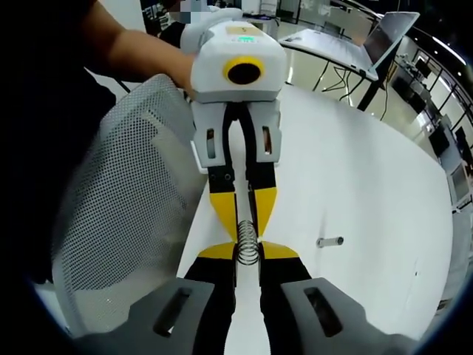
> Say the depth of the spring.
4.7 inches
> How wide is the spring, for grasping purposes?
0.7 inches
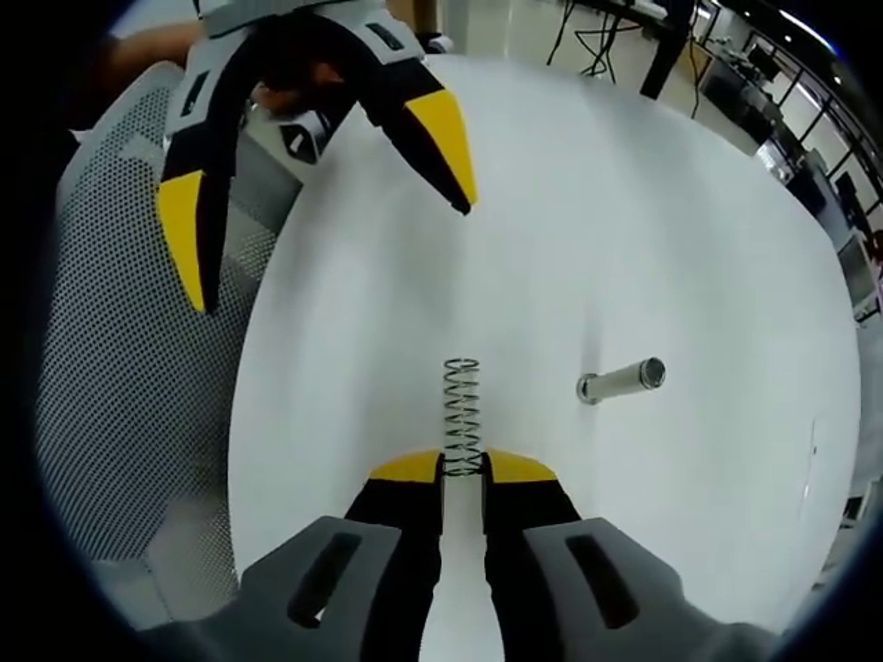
> Say the depth of the spring.
5.5 inches
